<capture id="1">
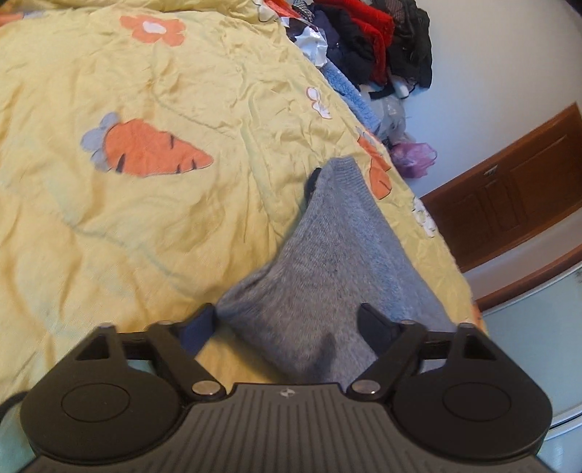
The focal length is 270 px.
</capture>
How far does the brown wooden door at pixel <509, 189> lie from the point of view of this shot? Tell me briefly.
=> The depth is 1.672 m.
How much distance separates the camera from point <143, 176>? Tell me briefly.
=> Roughly 0.150 m from the viewpoint.
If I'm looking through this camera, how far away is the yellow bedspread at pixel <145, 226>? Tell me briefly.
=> 0.140 m, roughly.
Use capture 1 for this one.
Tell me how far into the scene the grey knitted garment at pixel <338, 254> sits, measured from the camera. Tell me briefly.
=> 0.230 m from the camera.
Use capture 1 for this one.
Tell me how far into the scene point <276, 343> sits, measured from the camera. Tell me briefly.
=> 0.154 m from the camera.
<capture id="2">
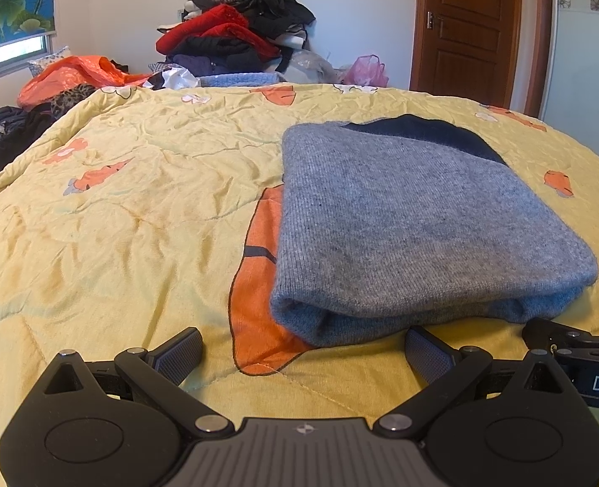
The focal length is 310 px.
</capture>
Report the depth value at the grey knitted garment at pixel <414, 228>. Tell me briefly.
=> Depth: 0.167 m.
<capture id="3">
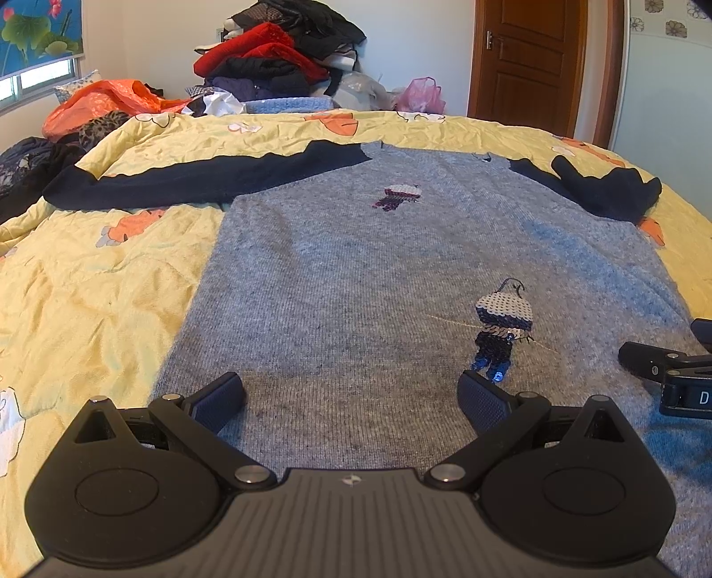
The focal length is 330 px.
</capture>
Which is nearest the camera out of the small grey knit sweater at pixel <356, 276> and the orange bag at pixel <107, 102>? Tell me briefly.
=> The small grey knit sweater is closest.
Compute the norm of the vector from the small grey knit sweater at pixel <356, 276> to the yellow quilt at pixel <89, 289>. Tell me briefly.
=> About 0.197 m, straight-line.
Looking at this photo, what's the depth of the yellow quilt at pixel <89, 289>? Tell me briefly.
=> The yellow quilt at pixel <89, 289> sits about 0.191 m away.
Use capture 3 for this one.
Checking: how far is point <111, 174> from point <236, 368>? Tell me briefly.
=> Straight line: 0.473 m.
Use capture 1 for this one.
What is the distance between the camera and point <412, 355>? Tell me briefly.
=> 0.073 m.
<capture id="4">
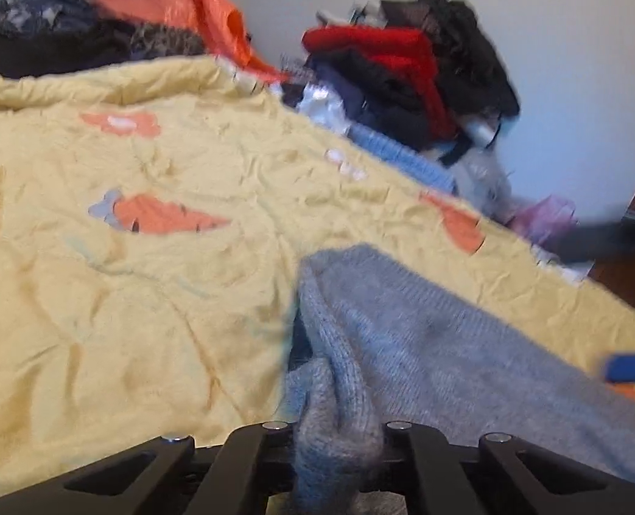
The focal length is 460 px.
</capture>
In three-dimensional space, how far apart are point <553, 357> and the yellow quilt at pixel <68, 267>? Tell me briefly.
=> approx 0.317 m
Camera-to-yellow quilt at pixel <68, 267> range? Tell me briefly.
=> The yellow quilt at pixel <68, 267> sits about 0.201 m away.
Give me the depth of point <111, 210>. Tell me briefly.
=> That's 0.264 m.
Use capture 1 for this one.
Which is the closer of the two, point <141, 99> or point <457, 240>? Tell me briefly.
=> That's point <141, 99>.
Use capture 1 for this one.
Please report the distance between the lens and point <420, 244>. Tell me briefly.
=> Around 0.457 m.
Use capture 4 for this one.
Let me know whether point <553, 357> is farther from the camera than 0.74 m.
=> nope
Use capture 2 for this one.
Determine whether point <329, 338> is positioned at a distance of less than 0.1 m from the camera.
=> nope
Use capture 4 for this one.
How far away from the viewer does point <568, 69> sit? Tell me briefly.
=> Roughly 1.887 m.
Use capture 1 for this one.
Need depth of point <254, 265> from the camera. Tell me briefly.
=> Point <254, 265> sits about 0.183 m away.
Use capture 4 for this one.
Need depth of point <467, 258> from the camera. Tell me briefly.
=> Around 0.473 m.
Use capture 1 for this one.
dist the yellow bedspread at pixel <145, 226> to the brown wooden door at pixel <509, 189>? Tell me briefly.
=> Straight line: 2.520 m.
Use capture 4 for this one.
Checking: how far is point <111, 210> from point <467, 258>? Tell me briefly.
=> Roughly 0.359 m.
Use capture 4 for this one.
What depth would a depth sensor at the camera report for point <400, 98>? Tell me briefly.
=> That's 1.552 m.
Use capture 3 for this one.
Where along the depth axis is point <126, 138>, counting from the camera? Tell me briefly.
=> Around 0.461 m.
